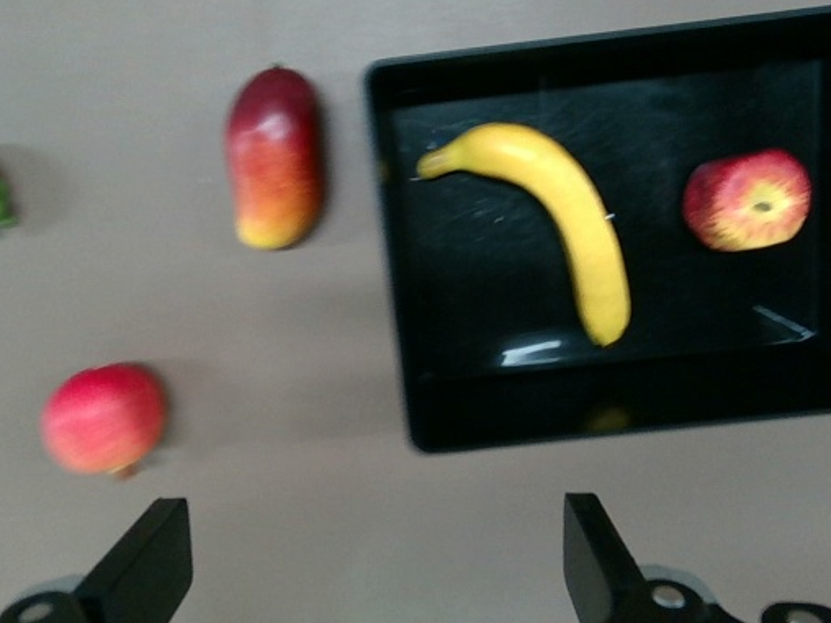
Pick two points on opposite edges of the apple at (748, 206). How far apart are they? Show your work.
Actual size ≈ 6.1 cm
Opposite edges: (738, 156), (756, 247)
Apparent size = √((756 - 738)² + (247 - 156)²) = 93 px
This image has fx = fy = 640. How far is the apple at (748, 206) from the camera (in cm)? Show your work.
Distance from the camera = focal length · actual size / apparent size = 640 · 6.1 / 93 = 42.0 cm
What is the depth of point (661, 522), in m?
0.52
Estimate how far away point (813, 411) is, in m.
0.40
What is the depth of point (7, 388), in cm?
50.3
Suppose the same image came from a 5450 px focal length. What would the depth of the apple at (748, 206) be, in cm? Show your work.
Distance from the camera = focal length · actual size / apparent size = 5450 · 6.1 / 93 = 357.5 cm
